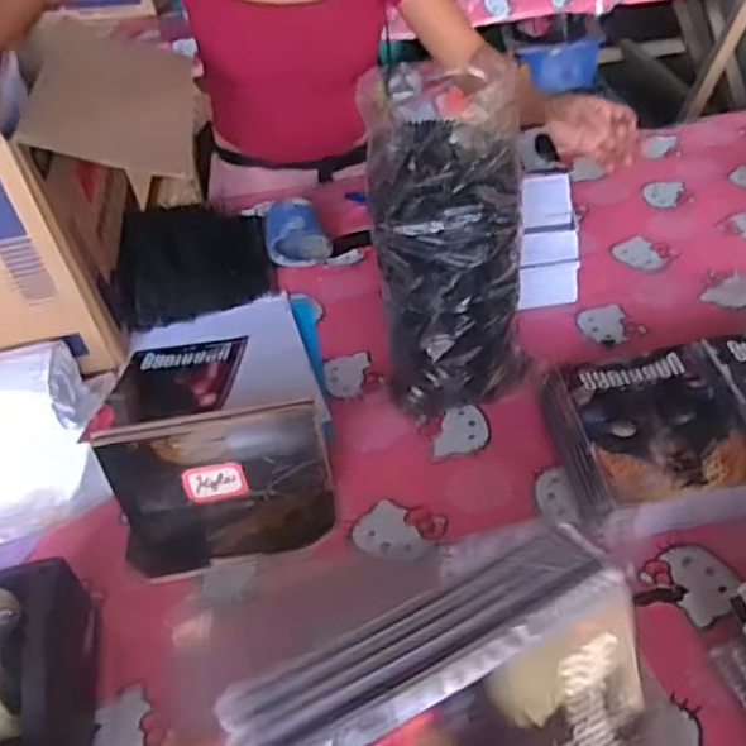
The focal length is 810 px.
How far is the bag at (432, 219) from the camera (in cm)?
79.9
